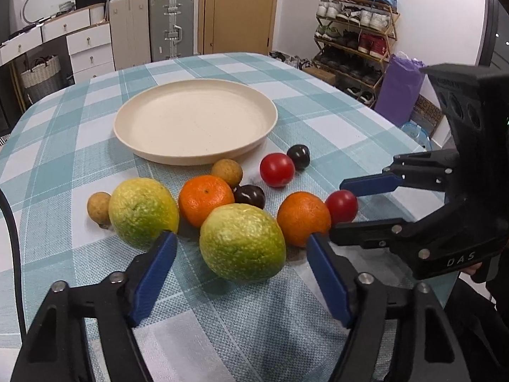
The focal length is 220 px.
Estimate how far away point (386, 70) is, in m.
1.285
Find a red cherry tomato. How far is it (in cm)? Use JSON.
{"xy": [277, 170], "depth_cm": 20.5}
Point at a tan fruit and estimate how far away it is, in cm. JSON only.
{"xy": [226, 168], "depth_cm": 19.9}
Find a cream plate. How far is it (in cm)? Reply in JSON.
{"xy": [190, 122], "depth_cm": 28.4}
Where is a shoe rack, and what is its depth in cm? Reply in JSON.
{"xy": [389, 35], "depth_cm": 119.7}
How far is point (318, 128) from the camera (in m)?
0.316
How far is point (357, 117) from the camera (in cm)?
37.1
